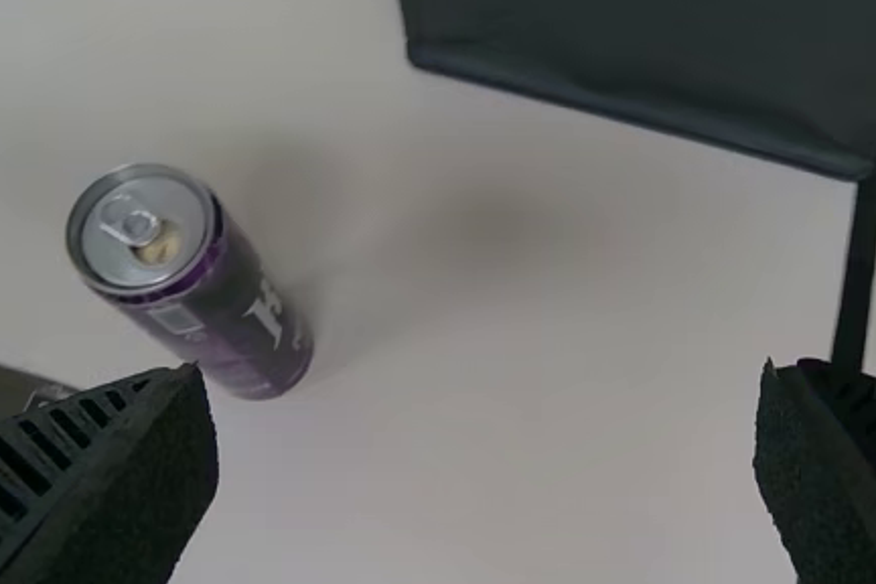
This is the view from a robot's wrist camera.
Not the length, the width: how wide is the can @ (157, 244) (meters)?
about 0.054m
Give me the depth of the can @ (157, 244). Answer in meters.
about 0.292m
